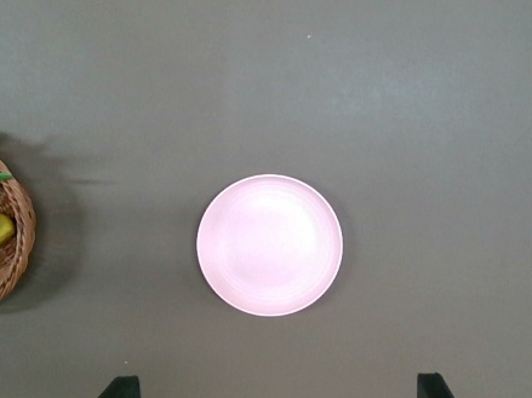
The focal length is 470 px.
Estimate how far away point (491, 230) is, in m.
0.663
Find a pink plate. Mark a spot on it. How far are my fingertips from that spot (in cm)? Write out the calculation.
Where the fingertips would meet: at (279, 384), depth ≈ 16.4 cm
Pink plate: at (268, 235), depth ≈ 64.8 cm
Forward = object depth - fingertip depth = 64.8 - 16.4 = 48.4 cm
Right of the fingertips ≈ -4.7 cm
Down from the fingertips ≈ -3.0 cm
Total distance = √(forward² + right² + down²) = √(48.4² + (-4.7)² + (-3.0)²) = 48.7 cm
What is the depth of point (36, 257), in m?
0.650
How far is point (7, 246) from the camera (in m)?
0.615
